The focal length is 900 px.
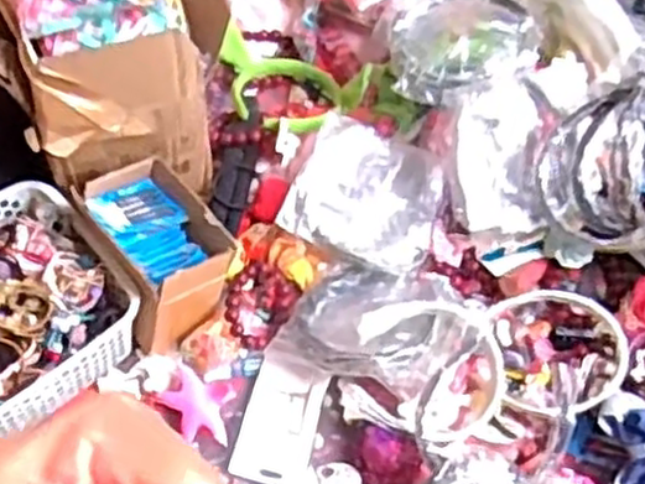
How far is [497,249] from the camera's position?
0.921 m

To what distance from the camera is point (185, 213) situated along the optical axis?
2.793ft

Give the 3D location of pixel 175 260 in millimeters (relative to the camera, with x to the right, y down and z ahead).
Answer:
(-139, 19, 834)

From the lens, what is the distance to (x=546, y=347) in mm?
894

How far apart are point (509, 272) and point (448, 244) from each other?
6.8 centimetres

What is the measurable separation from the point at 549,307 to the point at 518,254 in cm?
6.6

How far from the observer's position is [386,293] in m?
0.902

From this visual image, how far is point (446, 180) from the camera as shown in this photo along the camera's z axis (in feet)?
3.072

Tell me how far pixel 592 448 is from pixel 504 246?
215 mm

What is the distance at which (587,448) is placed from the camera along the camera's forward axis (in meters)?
0.871

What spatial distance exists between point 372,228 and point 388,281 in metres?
0.059

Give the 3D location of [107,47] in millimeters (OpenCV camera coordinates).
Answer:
(-178, -156, 747)

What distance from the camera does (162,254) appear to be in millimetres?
828

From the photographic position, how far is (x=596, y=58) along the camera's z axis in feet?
3.162

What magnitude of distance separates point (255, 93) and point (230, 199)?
154 millimetres

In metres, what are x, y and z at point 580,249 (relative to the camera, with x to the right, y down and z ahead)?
(0.251, 0.011, 0.913)

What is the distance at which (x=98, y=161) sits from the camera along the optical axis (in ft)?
2.712
